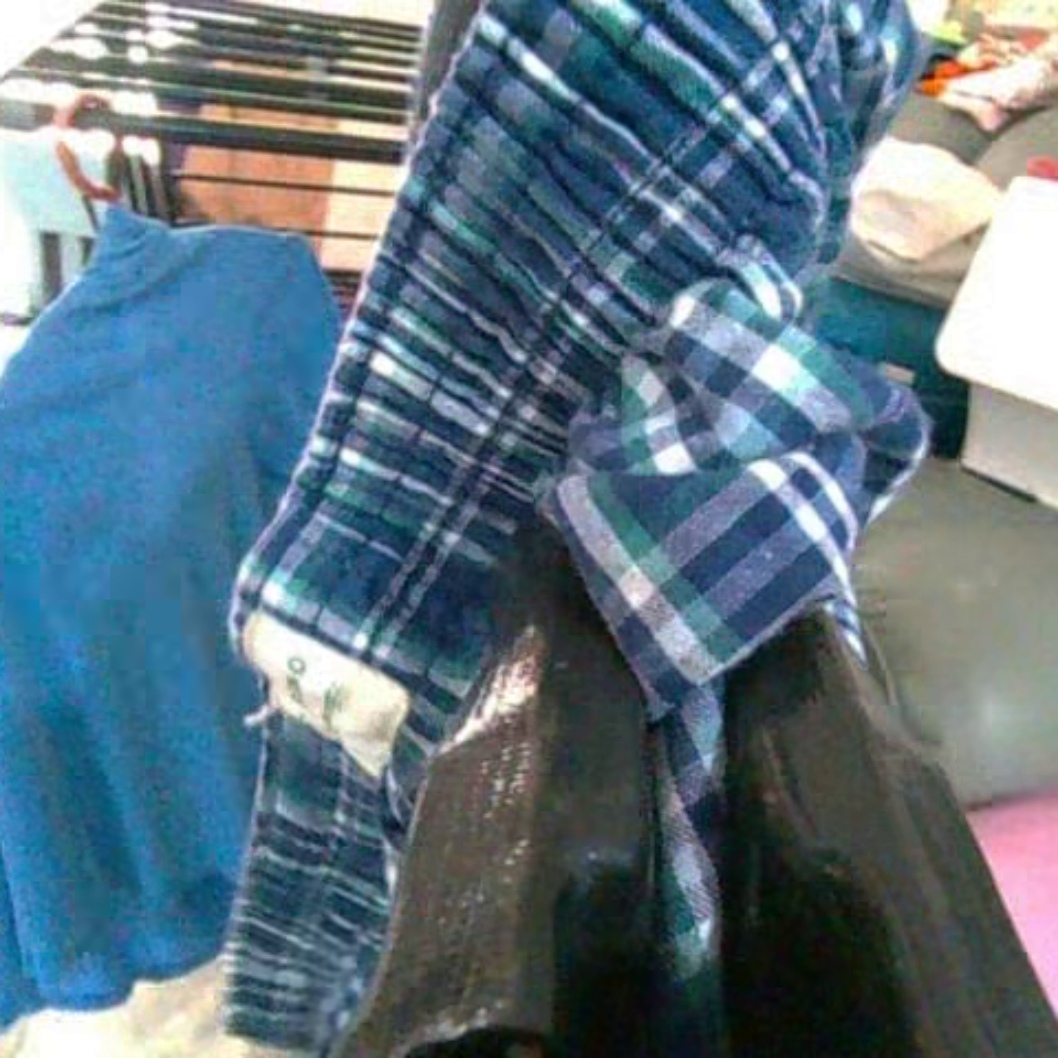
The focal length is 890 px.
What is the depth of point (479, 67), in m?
0.085
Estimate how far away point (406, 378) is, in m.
0.100
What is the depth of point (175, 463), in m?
0.553
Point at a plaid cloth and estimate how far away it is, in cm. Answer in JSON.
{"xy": [616, 225], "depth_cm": 9.0}
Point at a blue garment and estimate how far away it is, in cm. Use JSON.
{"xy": [106, 490], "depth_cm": 51.0}
